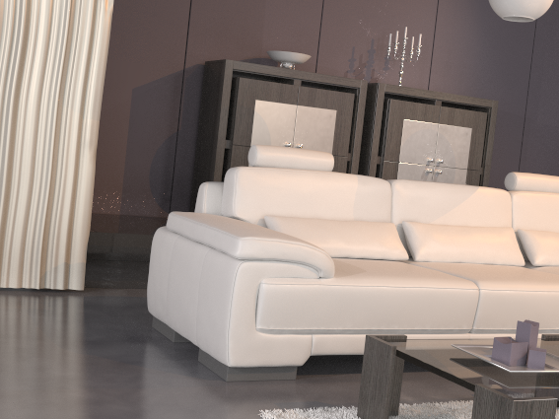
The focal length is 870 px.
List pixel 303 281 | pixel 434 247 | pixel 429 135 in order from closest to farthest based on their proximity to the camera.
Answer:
1. pixel 303 281
2. pixel 434 247
3. pixel 429 135

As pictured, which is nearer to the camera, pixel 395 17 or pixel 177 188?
pixel 177 188

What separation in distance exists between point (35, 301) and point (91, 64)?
1.21m

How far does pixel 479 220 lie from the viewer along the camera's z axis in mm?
4344

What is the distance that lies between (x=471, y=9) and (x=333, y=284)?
14.0 feet

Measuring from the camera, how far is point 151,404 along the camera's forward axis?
9.16 ft

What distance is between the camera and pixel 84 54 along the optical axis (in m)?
4.38

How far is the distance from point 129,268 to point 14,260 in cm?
66

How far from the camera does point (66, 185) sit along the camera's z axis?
442 centimetres

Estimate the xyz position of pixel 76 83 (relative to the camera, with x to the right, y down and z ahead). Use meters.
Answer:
(-1.02, -0.64, 4.38)

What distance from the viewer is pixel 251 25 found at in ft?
19.7

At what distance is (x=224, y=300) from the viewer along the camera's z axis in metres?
3.12

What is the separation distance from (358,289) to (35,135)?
6.40 ft

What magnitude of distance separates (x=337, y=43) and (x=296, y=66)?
38 cm

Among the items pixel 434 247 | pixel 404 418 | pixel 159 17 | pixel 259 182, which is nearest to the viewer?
pixel 404 418

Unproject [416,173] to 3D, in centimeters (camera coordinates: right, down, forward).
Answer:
(98, -26, 627)

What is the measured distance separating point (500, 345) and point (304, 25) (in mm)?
3967

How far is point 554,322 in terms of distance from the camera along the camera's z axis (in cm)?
376

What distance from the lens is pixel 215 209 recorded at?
3869 mm

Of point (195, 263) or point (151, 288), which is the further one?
point (151, 288)

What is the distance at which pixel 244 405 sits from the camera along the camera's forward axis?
9.46ft

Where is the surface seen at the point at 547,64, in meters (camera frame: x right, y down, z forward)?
(2.24, -1.21, 7.24)

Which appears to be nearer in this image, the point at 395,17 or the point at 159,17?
the point at 159,17
